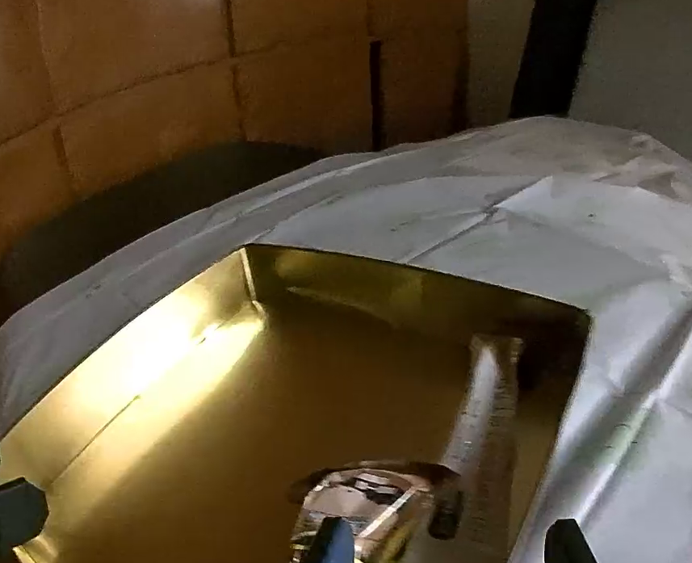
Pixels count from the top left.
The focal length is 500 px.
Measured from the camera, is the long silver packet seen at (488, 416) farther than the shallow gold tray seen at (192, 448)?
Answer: No
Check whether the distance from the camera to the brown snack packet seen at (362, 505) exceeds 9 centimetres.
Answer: Yes
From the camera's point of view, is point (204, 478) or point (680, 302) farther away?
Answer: point (680, 302)
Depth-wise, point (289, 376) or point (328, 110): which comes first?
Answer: point (289, 376)
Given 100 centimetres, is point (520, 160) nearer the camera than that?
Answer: Yes
